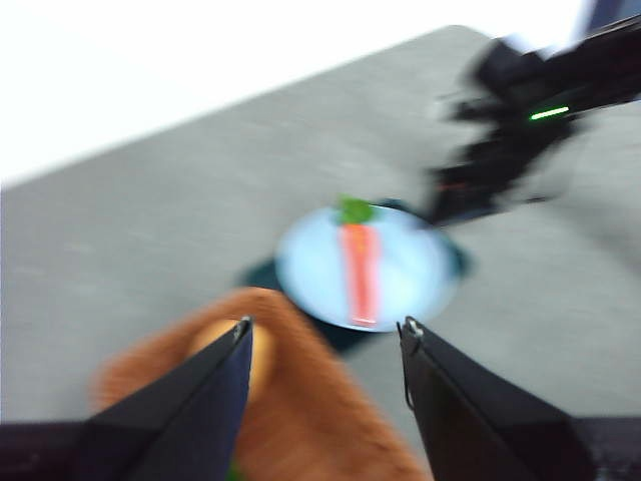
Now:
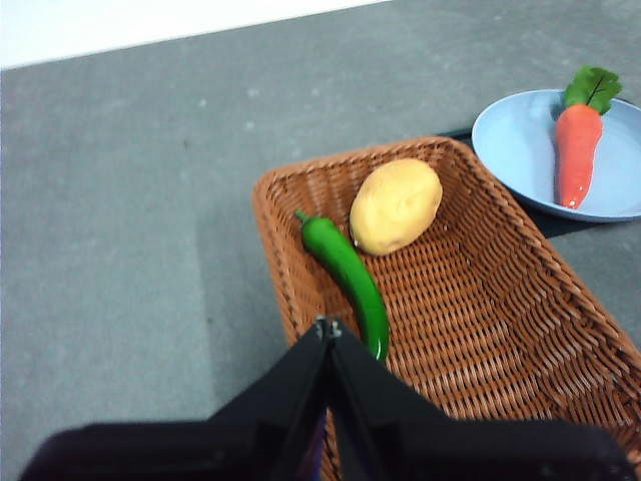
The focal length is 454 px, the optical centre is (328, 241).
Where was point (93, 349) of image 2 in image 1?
out of view
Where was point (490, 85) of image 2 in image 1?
[290, 197]
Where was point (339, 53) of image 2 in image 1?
[153, 183]
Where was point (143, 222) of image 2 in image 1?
out of view
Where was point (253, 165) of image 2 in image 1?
[88, 328]
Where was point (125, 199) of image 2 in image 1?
out of view
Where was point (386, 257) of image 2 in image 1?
hidden
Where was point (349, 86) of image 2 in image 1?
[168, 219]
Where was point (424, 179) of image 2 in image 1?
hidden
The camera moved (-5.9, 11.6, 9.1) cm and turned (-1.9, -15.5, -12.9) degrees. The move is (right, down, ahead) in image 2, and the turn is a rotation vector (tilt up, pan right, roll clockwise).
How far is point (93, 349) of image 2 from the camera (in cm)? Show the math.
In image 1: out of view, so can't triangulate
Depth ≈ 35.6 cm
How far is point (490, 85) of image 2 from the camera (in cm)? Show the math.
In image 1: (290, 197)
Lens distortion: small
Corrected for the turn = (290, 197) rotated by (1.9, 15.5, 12.9) degrees = (426, 187)
Disparity in y = 187 − 85 = 102 px
Pixels from centre = 187 − 241 = -54 px
Depth = (focal length × move down − pixels from centre × move ahead) / disparity = (454 × 11.6 − (-54) × 9.1) / 102 = (5266.4 − (-491.4)) / 102 = 5757.8 / 102 = 56.4 cm
